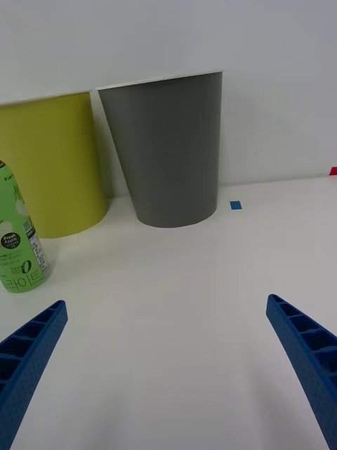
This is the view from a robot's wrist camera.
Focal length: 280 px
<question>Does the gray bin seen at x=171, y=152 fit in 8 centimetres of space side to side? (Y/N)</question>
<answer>N</answer>
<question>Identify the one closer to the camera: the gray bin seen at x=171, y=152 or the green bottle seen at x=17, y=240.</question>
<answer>That's the green bottle.</answer>
